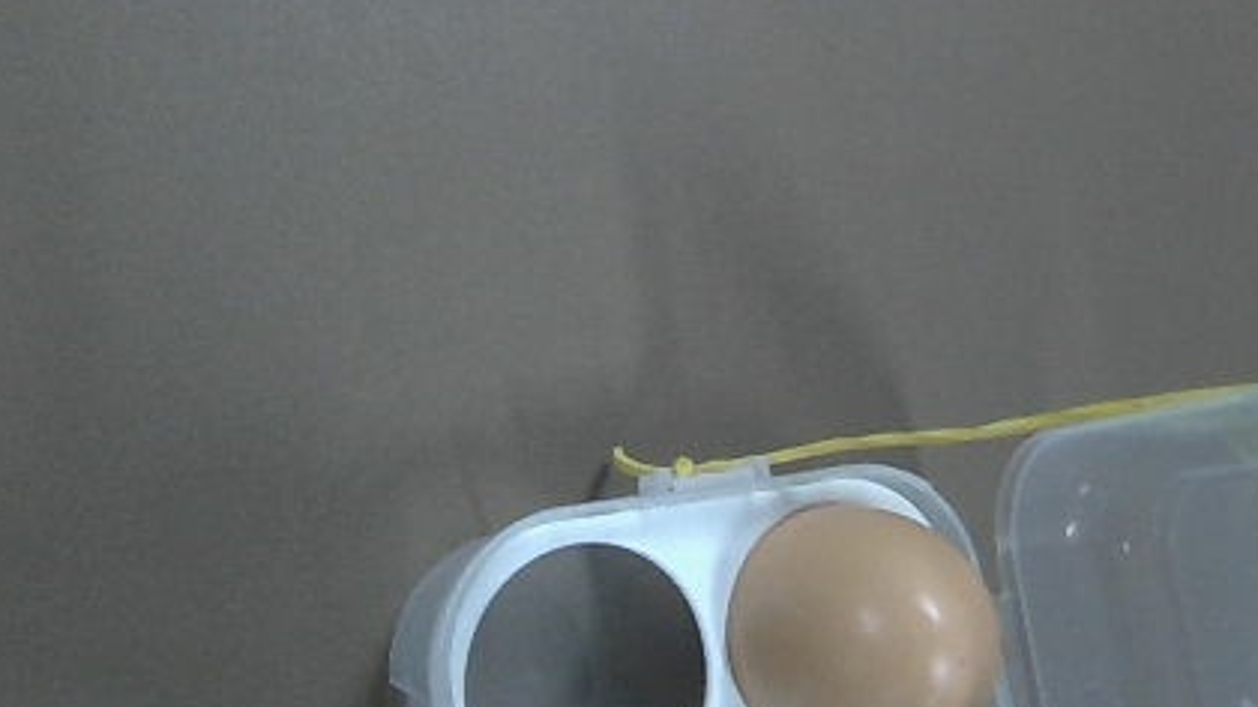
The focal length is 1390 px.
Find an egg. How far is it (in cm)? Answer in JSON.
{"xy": [864, 630], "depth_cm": 21.9}
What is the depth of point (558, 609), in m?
0.25
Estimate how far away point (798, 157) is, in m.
0.30
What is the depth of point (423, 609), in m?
0.23
